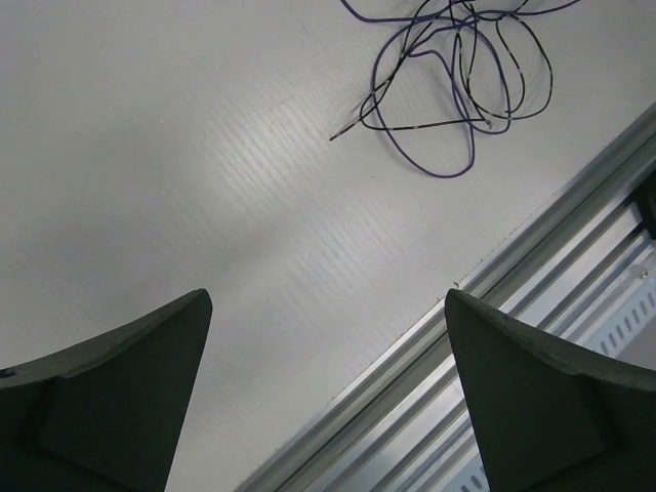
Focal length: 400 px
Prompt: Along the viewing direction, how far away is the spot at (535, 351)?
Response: 8.8 centimeters

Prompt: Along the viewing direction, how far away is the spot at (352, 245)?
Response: 26.2 centimeters

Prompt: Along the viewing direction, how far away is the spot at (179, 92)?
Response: 21.6 centimeters

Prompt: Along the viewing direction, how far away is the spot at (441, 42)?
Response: 26.1 centimeters

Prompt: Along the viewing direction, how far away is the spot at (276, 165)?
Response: 23.9 centimeters

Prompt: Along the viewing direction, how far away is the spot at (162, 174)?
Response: 21.9 centimeters

